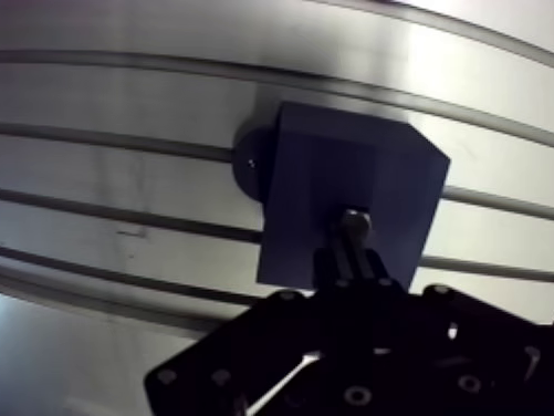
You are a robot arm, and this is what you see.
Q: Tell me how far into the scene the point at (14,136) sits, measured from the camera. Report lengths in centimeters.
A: 24.3 cm
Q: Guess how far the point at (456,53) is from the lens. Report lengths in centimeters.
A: 21.6 cm
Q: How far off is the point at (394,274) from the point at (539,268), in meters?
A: 0.160 m
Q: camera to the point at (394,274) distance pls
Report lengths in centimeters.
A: 19.4 cm
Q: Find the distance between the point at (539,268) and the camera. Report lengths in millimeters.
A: 270 mm
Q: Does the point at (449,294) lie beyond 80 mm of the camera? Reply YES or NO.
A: YES
